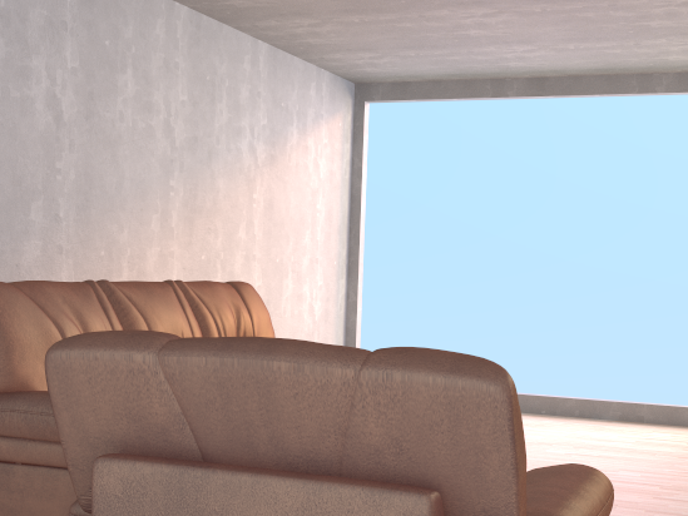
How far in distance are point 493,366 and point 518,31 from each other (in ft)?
17.5

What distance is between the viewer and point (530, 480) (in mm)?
2309

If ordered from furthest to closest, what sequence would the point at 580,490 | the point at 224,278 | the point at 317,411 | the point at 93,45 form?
the point at 224,278 → the point at 93,45 → the point at 580,490 → the point at 317,411

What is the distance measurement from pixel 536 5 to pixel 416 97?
2.58 meters

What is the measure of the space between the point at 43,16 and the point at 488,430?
158 inches

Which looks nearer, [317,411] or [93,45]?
[317,411]

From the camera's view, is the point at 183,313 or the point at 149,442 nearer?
the point at 149,442

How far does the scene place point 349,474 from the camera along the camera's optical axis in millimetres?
1809

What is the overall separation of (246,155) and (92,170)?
171 centimetres

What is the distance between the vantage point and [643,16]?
20.6ft

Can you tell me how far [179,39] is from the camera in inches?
247

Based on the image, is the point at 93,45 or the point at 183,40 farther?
the point at 183,40

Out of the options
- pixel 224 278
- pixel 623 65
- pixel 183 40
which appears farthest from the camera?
pixel 623 65

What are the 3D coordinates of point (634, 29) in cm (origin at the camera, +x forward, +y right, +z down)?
(659, 168, -132)

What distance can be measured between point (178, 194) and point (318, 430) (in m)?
4.63

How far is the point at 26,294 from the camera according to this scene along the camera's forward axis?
357cm

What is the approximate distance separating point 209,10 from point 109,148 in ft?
4.02

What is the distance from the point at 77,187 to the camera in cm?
538

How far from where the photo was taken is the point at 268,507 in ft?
5.83

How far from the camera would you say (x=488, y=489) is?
5.66ft

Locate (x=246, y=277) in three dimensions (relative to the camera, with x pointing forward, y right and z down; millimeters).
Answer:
(7116, -628, 126)

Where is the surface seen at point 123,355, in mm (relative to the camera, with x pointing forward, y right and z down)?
(1879, -376, 166)

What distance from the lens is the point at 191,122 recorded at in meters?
6.41
